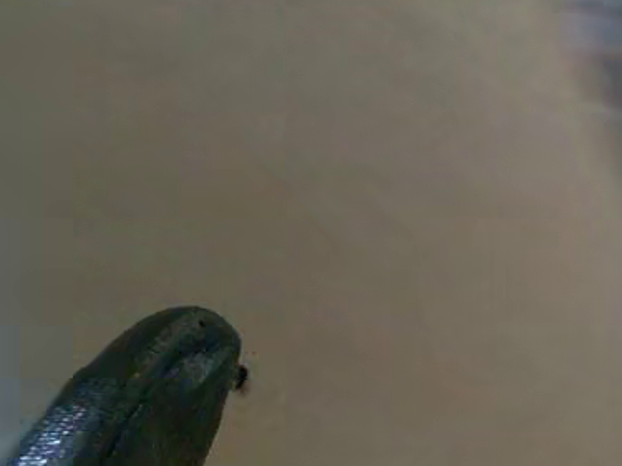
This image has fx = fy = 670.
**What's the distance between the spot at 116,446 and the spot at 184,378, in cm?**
1.9 cm

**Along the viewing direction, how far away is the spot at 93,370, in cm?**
7.8 cm

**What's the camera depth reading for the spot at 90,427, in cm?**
6.8 cm

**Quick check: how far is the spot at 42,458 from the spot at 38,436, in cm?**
0.3 cm

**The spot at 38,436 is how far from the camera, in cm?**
6.7 cm

